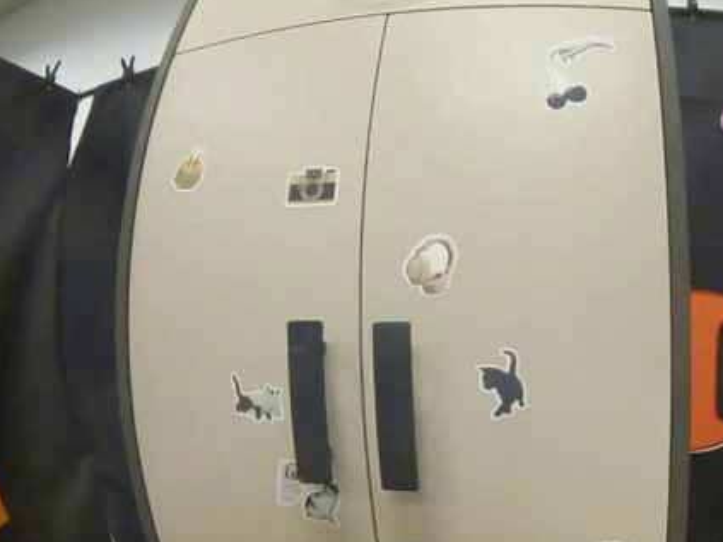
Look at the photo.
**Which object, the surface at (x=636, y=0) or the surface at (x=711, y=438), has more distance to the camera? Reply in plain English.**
The surface at (x=711, y=438) is farther.

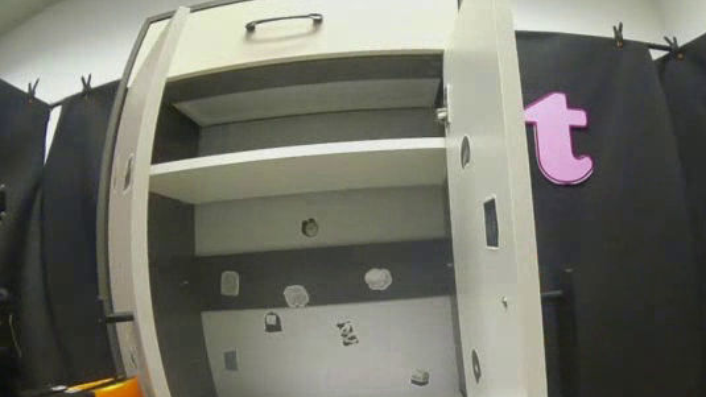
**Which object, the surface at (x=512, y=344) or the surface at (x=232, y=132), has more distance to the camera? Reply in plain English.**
The surface at (x=232, y=132) is farther.

